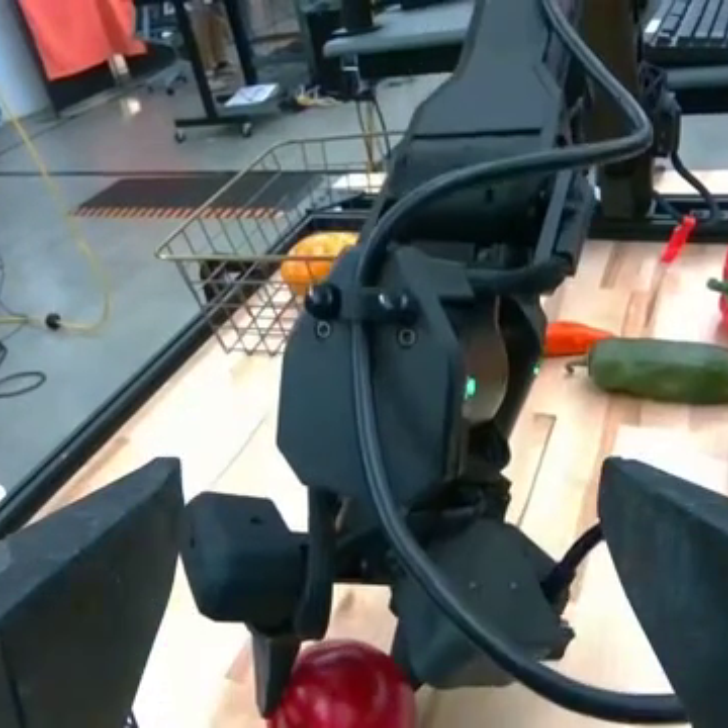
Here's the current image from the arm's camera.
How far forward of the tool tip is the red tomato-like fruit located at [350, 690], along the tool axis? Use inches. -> Something like 5.0 inches.
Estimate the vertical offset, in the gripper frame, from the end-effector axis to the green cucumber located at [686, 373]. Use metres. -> The gripper's vertical error to the green cucumber located at [686, 373], expressed in its own frame, is 0.106 metres down.
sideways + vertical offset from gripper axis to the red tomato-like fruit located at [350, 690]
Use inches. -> The gripper should go 0.1 inches to the left and 7.0 inches down.
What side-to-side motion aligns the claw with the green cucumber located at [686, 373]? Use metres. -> 0.240 metres to the right, approximately.
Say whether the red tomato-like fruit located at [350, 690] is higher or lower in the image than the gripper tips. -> The red tomato-like fruit located at [350, 690] is lower in the image.
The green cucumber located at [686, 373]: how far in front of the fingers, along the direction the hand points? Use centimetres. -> 34.2 centimetres ahead.
